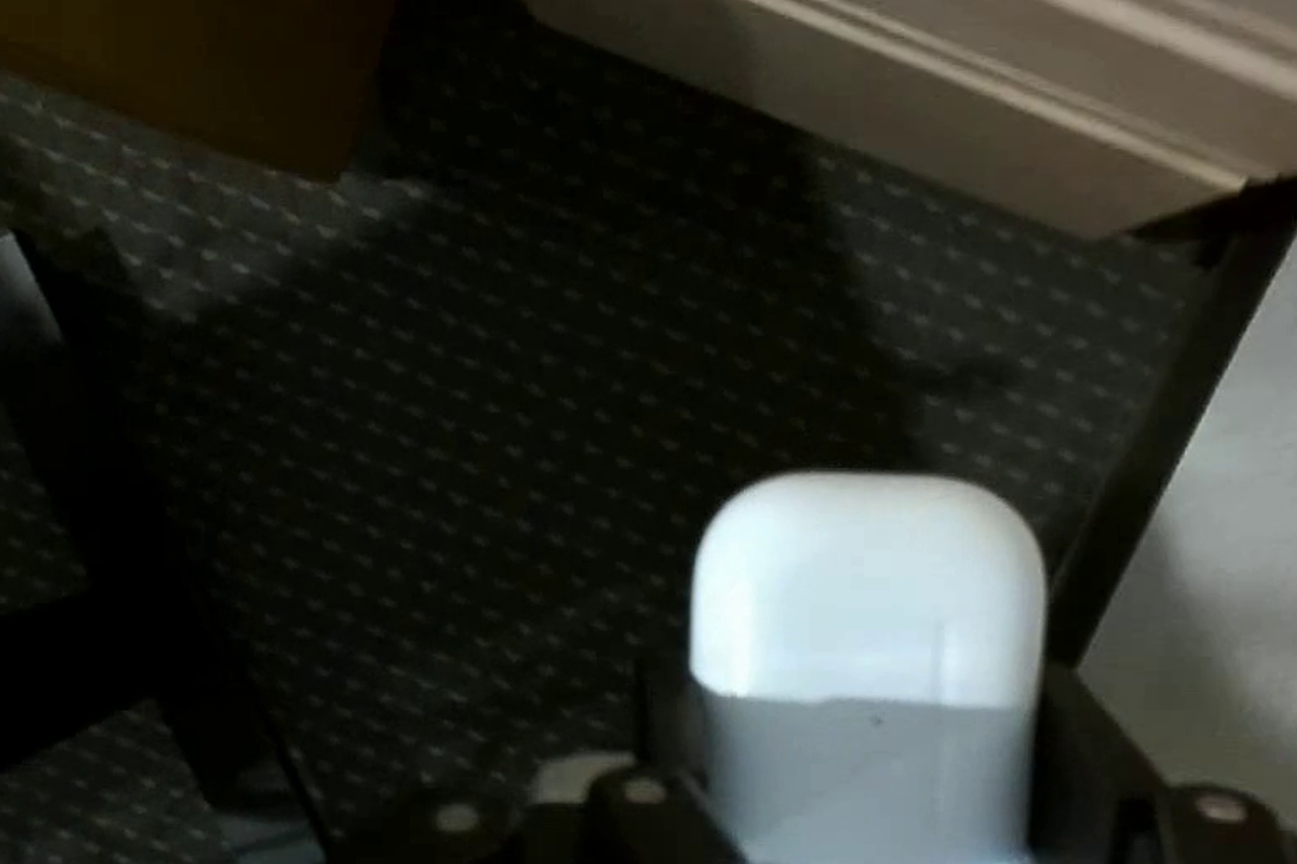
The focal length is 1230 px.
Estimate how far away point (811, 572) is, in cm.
15.1
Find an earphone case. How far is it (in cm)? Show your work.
Pixel: (866, 590)
Endpoints: (697, 698), (1037, 712)
Apparent size = sqrt((1037 - 697)^2 + (712 - 698)^2) = 340 px
True size: about 4.3 cm
Depth = focal length * true size / apparent size = 1230 * 4.3 / 340 = 15.6 cm
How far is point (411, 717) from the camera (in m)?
1.029
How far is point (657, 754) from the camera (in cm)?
13.6
